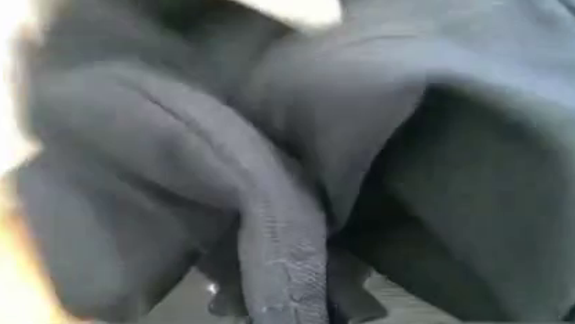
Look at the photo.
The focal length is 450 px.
- Tell me the distance from the viewpoint to point (419, 323).
- 6.0 centimeters.
- Judging from the image, how far is point (347, 284) from point (296, 287)?
- 0.8 centimeters.
- What is the Euclidean distance between point (314, 244) and point (422, 316)?
- 2.7 centimeters.
- For the log: distance between point (419, 323) and point (256, 277)?
- 2.6 centimeters.
- What's the distance to point (422, 316) from the camera position?
- 6.3 centimeters.
- Find the depth of point (318, 236).
- 8.9 centimeters.
